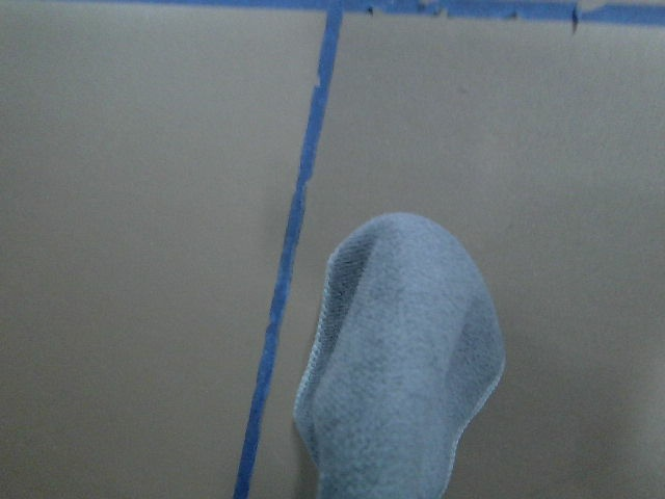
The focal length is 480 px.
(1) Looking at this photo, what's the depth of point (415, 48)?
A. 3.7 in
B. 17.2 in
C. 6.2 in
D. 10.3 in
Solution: D
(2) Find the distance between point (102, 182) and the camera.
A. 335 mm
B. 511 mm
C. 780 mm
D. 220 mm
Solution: A
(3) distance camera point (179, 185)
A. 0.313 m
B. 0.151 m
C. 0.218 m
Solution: A
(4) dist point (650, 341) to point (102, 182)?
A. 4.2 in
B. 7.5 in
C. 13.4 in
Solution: C
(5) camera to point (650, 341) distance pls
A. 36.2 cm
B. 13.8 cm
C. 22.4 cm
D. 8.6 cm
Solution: C
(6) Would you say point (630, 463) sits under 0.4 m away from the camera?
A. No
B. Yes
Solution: B
